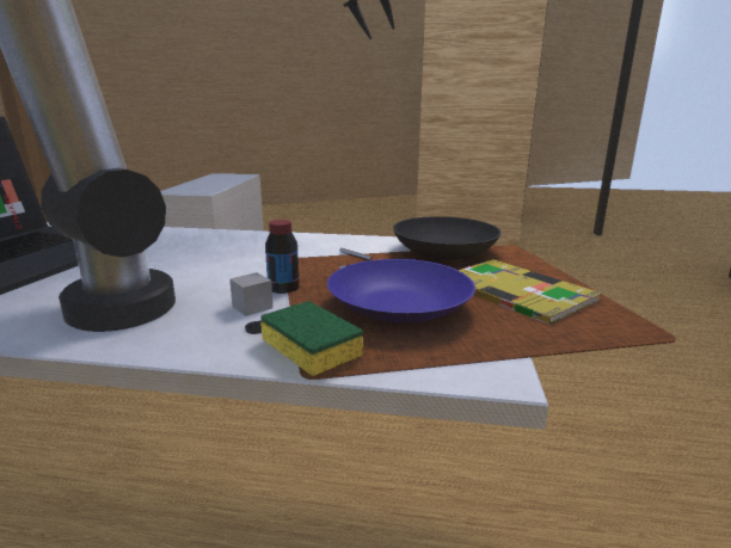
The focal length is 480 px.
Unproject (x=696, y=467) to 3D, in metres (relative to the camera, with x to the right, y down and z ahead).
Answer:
(0.826, 0.483, 1.224)

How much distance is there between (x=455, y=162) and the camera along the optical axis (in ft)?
8.241

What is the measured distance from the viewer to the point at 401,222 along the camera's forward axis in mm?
858

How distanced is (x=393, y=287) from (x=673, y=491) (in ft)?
3.189

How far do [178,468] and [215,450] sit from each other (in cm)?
9.9

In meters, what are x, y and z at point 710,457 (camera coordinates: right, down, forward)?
(0.881, 0.471, 1.257)

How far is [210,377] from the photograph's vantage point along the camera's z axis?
46.7 cm

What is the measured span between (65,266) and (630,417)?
146.3 cm

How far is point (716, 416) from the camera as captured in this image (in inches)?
55.94

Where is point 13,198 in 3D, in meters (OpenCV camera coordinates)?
(-0.657, -0.140, 0.885)

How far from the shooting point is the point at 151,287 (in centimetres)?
58.2

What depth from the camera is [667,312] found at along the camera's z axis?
2097mm

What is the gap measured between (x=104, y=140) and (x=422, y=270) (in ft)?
1.369

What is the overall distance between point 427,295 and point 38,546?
98.6 cm

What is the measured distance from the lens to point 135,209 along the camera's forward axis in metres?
0.533

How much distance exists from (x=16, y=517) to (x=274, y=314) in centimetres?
98.7

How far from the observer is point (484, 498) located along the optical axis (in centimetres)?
112.1

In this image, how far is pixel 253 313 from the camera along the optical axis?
594 millimetres
